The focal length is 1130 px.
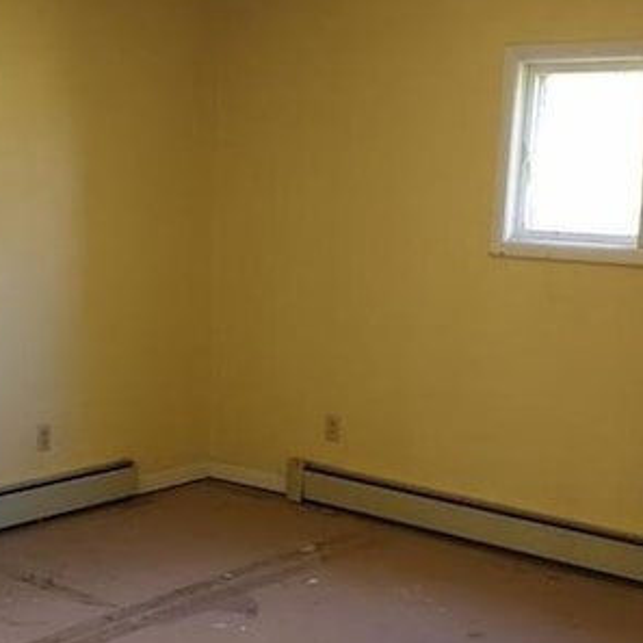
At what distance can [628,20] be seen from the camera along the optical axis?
4159mm

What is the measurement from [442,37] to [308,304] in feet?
4.19

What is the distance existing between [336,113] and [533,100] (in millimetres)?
887

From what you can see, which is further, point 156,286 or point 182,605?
point 156,286

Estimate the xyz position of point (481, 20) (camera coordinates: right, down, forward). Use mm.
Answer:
(619, -1161, 4505)

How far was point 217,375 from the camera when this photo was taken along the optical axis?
5442 millimetres

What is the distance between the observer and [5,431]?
4.53m

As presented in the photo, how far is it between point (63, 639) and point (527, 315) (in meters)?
2.17

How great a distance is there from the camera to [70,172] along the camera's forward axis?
4708mm

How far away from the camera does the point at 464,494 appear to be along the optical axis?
4.68 metres

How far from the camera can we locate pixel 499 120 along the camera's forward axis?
449cm

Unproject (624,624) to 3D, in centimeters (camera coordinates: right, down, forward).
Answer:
(103, 103, 380)

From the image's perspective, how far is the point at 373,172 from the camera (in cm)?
486

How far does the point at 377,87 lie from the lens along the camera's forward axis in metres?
4.81

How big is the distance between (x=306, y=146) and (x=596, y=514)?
202 cm

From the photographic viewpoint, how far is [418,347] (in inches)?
188

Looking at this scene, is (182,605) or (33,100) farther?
(33,100)

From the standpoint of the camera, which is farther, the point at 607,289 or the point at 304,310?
the point at 304,310

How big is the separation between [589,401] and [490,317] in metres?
0.53

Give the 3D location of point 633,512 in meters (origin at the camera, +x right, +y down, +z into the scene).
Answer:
(1.18, 0.72, 4.26)

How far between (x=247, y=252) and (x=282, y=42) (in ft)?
3.10
